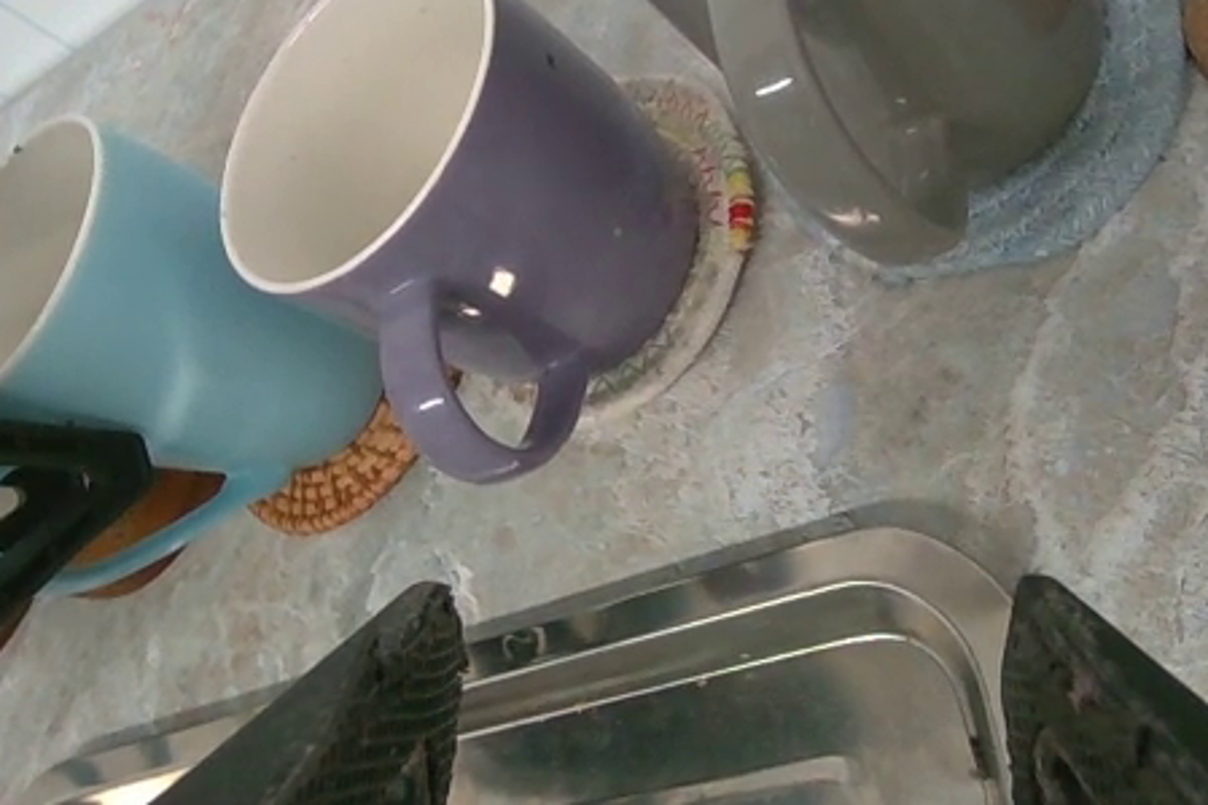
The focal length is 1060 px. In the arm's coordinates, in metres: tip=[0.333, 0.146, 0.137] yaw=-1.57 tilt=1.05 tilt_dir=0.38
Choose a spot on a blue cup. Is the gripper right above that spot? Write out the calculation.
Blue cup: pixel (108, 308)
Where the gripper would land: (1108, 718)
Gap right in the picture ≈ -0.189 m
Gap up in the picture ≈ 0.089 m
Picture right, in the arm's axes = (cos(yaw), sin(yaw)) = (cos(-1.57), sin(-1.57)) = (0.001, -1.000)
Picture up, in the arm's axes = (-sin(yaw), cos(yaw)) = (1.000, 0.001)
Move = gap right × picture right + gap up × picture up = -0.189 × (0.001, -1.000) + 0.089 × (1.000, 0.001) = (0.089, 0.189) m
New position = tip + move = (0.333, 0.146) + (0.089, 0.189) = (0.422, 0.335) m
Length of the move = √(0.089² + 0.189²) = 0.209 m
Lined up (within 0.02 m)? 0.209 ≥ 0.02, so no
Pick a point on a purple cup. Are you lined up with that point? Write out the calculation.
Purple cup: pixel (442, 181)
Where the gripper would land: (1108, 718)
Gap right in the picture ≈ -0.087 m
Gap up in the picture ≈ 0.094 m
Picture right, in the arm's axes = (cos(yaw), sin(yaw)) = (cos(-1.57), sin(-1.57)) = (0.001, -1.000)
Picture up, in the arm's axes = (-sin(yaw), cos(yaw)) = (1.000, 0.001)
Move = gap right × picture right + gap up × picture up = -0.087 × (0.001, -1.000) + 0.094 × (1.000, 0.001) = (0.094, 0.087) m
New position = tip + move = (0.333, 0.146) + (0.094, 0.087) = (0.427, 0.233) m
Length of the move = √(0.094² + 0.087²) = 0.128 m
Lined up (within 0.02 m)? 0.128 ≥ 0.02, so no
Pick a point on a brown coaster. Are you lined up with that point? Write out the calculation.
Brown coaster: pixel (337, 472)
Where the gripper would land: (1108, 718)
Gap right in the picture ≈ -0.217 m
Gap up in the picture ≈ 0.076 m
Picture right, in the arm's axes = (cos(yaw), sin(yaw)) = (cos(-1.57), sin(-1.57)) = (0.001, -1.000)
Picture up, in the arm's axes = (-sin(yaw), cos(yaw)) = (1.000, 0.001)
Move = gap right × picture right + gap up × picture up = -0.217 × (0.001, -1.000) + 0.076 × (1.000, 0.001) = (0.076, 0.217) m
New position = tip + move = (0.333, 0.146) + (0.076, 0.217) = (0.409, 0.363) m
Length of the move = √(0.076² + 0.217²) = 0.230 m
Lined up (within 0.02 m)? 0.230 ≥ 0.02, so no
